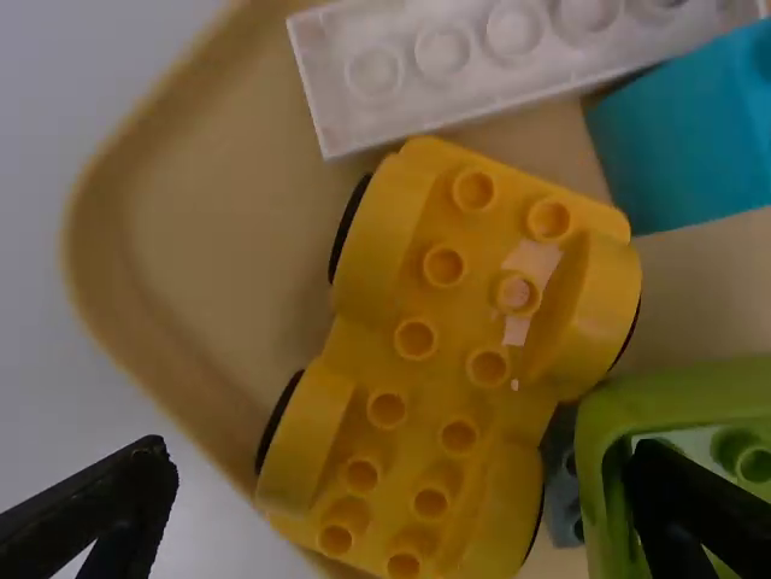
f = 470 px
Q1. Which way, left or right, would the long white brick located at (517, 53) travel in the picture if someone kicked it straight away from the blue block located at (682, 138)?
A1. Left.

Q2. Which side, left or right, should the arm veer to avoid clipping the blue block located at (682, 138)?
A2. Left.

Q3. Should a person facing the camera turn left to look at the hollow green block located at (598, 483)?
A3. Yes.

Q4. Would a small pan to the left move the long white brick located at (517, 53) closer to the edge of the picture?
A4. Yes.

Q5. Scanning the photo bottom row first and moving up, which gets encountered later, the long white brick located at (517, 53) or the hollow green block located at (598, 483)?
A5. The long white brick.

